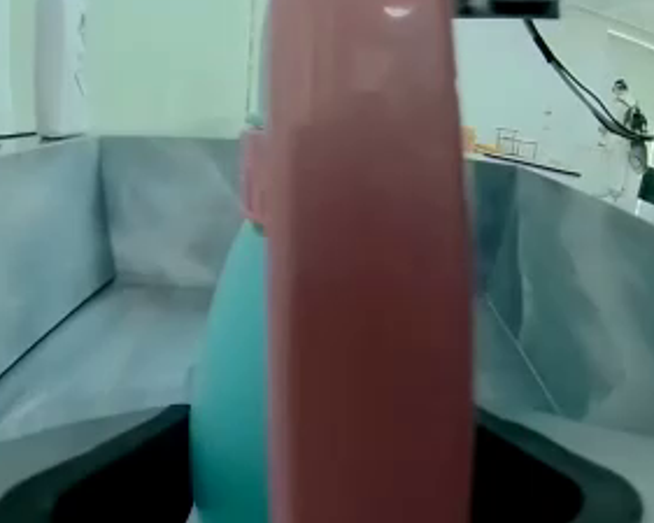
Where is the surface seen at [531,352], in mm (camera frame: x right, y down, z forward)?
(146, 67, 230)

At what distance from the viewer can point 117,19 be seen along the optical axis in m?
0.664

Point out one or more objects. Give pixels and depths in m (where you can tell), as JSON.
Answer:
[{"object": "pink trigger", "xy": [366, 180]}, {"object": "white pump bottle", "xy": [57, 36], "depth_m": 0.195}]

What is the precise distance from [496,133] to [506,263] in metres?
4.510

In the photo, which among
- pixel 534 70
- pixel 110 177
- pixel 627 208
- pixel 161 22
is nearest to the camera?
pixel 627 208

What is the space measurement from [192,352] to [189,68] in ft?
3.267

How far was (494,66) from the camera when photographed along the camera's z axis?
366.6 cm

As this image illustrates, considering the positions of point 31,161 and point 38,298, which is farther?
point 38,298

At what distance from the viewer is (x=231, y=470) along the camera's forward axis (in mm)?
91

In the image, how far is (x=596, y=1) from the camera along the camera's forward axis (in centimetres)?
230.3

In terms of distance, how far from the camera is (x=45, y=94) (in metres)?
0.210

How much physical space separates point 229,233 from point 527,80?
15.461 feet

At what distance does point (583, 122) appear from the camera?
138.85 inches

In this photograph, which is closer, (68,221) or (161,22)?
(68,221)

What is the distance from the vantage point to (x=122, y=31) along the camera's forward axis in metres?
0.697

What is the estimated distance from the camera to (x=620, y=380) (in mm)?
142

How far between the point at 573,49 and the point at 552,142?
126.0 cm

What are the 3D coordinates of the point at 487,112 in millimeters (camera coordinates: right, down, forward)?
(2014, -1834, 3928)
